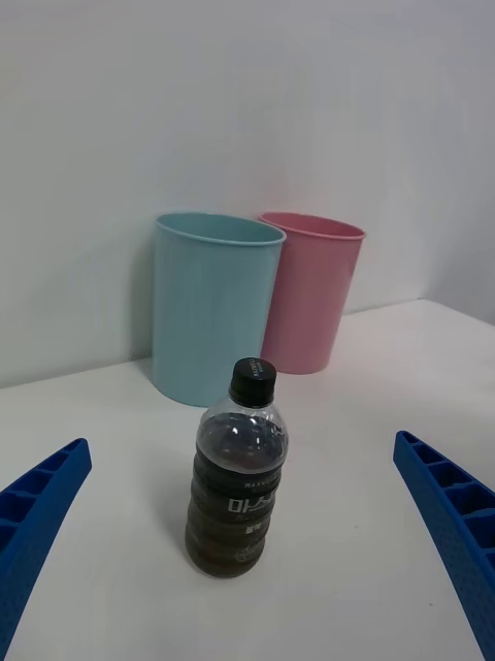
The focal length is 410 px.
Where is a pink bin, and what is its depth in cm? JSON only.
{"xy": [315, 272], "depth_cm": 56.5}
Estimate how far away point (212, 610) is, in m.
0.30
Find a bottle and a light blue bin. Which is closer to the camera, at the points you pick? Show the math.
Bottle: pixel (241, 450), depth ≈ 27.7 cm
Light blue bin: pixel (213, 292), depth ≈ 46.2 cm
Compare the depths: 27.7 < 46.2
Closer: bottle
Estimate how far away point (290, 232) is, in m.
0.55
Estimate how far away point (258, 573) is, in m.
0.33
